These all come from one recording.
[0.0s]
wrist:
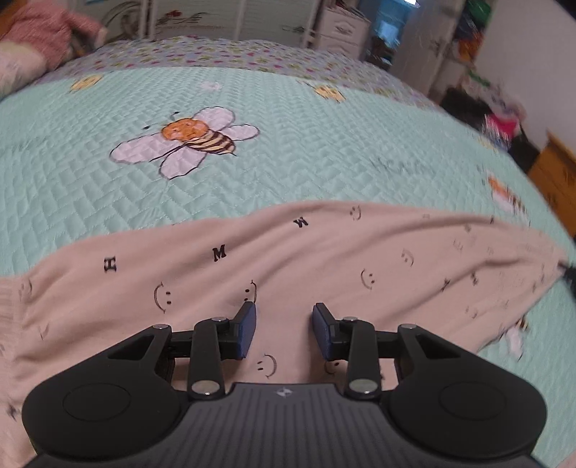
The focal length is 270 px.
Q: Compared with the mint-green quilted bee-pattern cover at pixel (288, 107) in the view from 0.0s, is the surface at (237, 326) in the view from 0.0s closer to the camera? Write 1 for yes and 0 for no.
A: 1
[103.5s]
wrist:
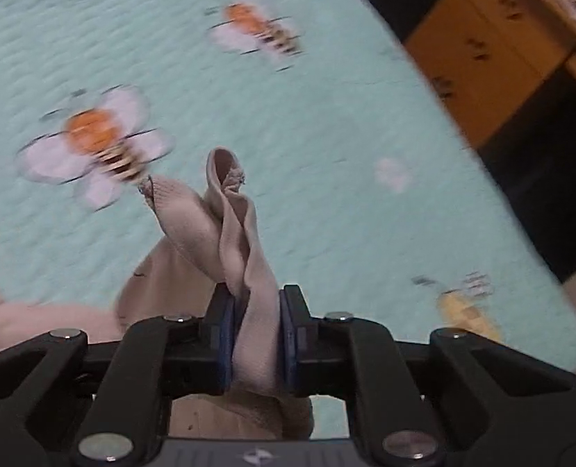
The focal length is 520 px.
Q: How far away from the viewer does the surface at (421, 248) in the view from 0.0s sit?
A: 21.2 centimetres.
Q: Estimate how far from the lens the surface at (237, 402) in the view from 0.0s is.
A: 5.6 centimetres.
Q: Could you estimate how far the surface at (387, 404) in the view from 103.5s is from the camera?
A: 7.4 centimetres.
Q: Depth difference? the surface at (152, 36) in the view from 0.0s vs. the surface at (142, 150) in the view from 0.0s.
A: 114.0 centimetres.
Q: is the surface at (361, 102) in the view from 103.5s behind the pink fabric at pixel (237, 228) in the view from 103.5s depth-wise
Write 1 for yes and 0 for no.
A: 1
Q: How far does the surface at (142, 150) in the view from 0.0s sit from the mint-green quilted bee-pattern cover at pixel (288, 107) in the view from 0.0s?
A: 24.6 centimetres.
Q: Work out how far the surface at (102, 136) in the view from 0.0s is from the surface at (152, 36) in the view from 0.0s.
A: 198.4 centimetres.
